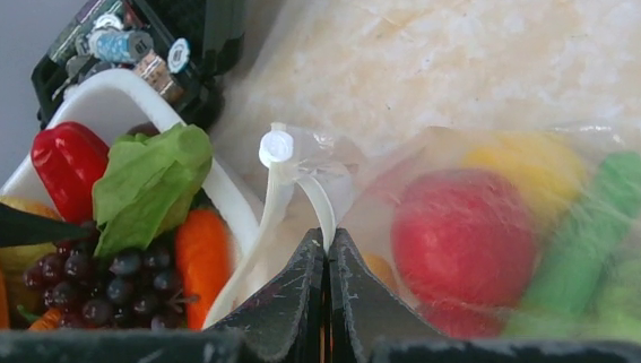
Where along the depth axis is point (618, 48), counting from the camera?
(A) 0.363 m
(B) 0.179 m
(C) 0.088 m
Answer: (A) 0.363 m
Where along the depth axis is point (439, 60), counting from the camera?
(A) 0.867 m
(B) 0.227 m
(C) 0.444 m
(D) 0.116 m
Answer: (C) 0.444 m
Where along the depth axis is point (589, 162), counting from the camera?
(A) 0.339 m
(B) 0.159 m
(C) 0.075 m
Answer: (A) 0.339 m
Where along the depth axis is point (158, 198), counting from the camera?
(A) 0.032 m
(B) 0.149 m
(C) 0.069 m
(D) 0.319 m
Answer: (D) 0.319 m
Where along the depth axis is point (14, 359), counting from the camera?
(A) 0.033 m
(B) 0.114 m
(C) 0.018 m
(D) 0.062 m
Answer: (A) 0.033 m
